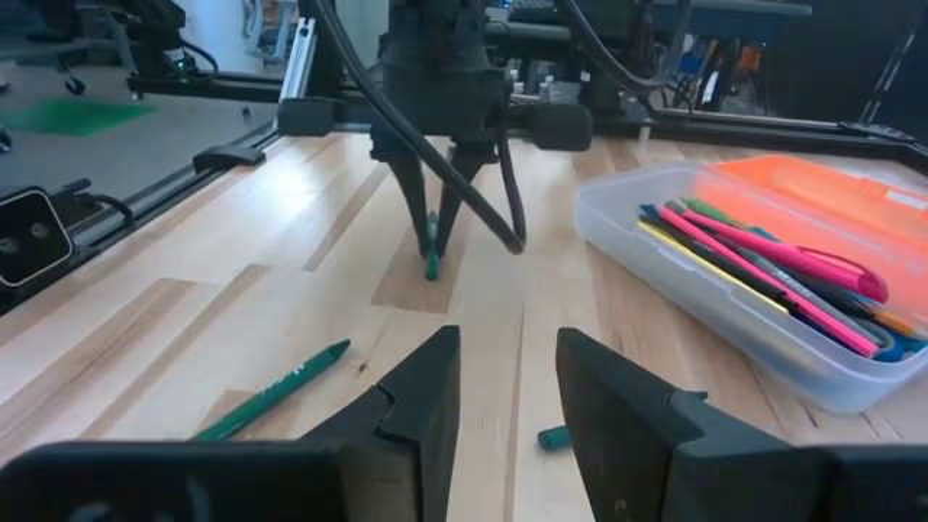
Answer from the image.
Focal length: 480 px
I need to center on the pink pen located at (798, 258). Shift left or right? Going by the photo, right.
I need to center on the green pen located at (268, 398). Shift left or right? Going by the photo, left.
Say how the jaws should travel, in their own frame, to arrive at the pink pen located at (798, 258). You'd move 19.3 cm right, 4.2 cm down and 17.5 cm forward.
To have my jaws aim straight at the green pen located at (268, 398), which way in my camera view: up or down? Needs to go down.
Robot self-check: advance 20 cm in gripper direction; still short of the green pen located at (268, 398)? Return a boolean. False
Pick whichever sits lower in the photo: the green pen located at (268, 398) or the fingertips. The green pen located at (268, 398) is lower in the photo.
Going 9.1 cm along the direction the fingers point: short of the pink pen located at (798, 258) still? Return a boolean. True
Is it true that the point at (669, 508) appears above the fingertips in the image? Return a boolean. False.
